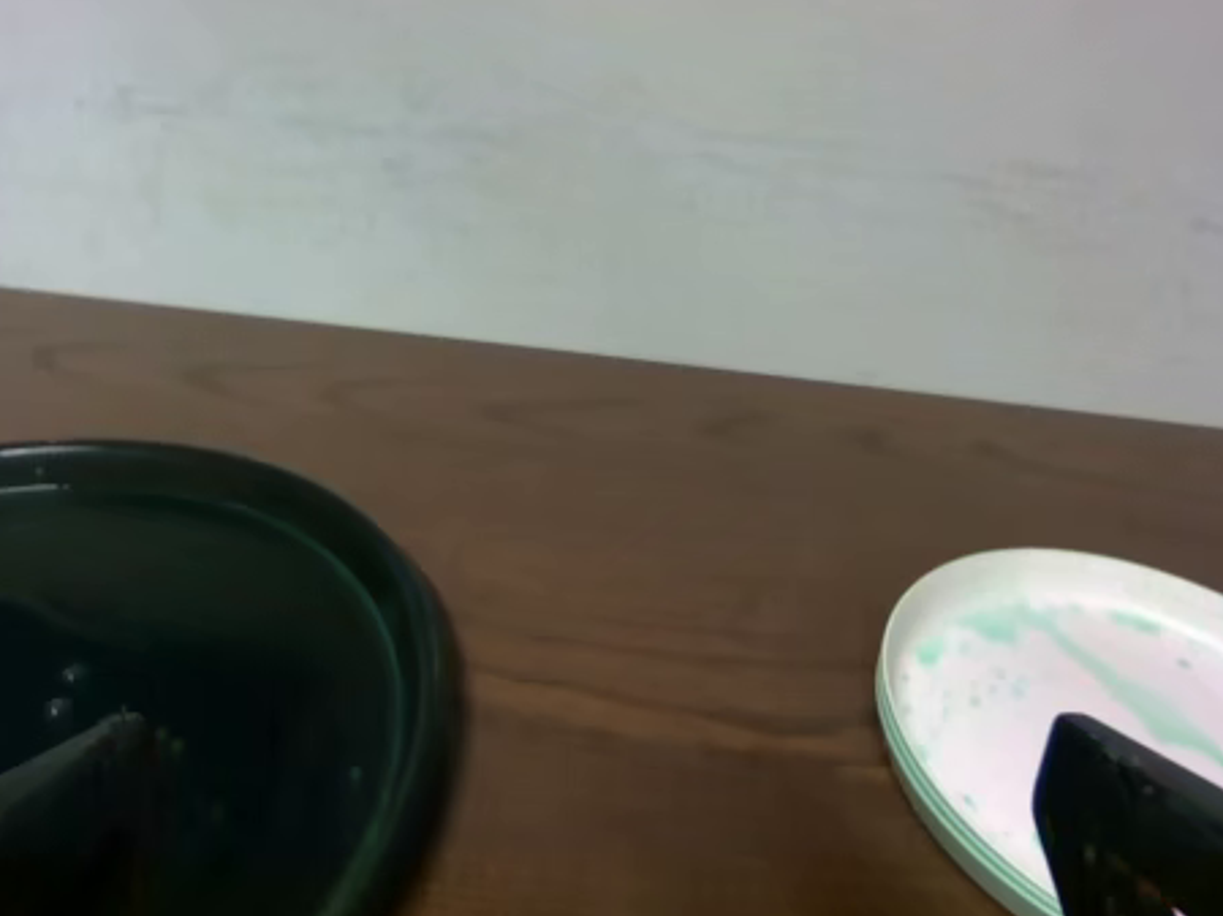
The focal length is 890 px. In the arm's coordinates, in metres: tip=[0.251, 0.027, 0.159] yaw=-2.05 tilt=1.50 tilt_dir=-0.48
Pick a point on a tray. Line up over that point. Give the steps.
Tray: pixel (216, 637)
Spot straight below the gripper: below the picture
Error right in the picture ≈ -0.144 m
Error up in the picture ≈ 0.204 m
Picture right, in the arm's axes = (cos(yaw), sin(yaw)) = (cos(-2.05), sin(-2.05)) = (-0.461, -0.887)
Picture up, in the arm's axes = (-sin(yaw), cos(yaw)) = (0.887, -0.461)
Move = error right × picture right + error up × picture up = -0.144 × (-0.461, -0.887) + 0.204 × (0.887, -0.461) = (0.247, 0.034) m
Target = tip + move = (0.251, 0.027) + (0.247, 0.034) = (0.498, 0.061) m
Distance to move = √(0.247² + 0.034²) = 0.249 m
Lined up before moving (within 0.02 m)? 0.249 ≥ 0.02, so no
